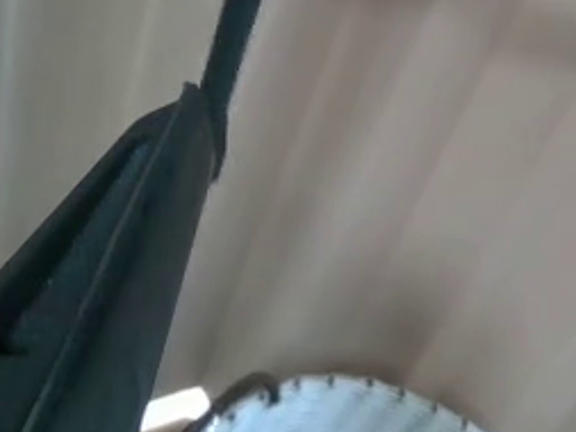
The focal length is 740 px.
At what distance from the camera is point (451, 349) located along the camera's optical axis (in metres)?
1.011

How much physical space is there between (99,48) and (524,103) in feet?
1.305

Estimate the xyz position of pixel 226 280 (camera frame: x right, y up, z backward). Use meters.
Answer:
(-0.068, -0.075, -0.918)

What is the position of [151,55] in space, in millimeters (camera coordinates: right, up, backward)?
(-119, 145, -686)

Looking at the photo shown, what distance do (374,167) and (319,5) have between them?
0.201 meters

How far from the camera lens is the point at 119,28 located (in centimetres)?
66.6

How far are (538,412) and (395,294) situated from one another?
0.386 metres

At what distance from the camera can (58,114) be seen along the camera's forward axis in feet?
2.430

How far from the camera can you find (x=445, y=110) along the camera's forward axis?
713 mm

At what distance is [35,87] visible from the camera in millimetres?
719

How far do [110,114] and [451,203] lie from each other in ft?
1.187

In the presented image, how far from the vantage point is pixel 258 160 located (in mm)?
774

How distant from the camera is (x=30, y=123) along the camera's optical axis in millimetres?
753

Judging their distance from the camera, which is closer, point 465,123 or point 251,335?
point 465,123

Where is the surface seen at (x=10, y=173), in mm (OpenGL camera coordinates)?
(-271, 45, -802)

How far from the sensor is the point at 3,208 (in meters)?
0.837

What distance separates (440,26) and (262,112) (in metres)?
0.193

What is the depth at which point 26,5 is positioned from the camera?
2.150 ft

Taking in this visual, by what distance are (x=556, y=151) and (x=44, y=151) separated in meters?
0.516

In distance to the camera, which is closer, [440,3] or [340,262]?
[440,3]
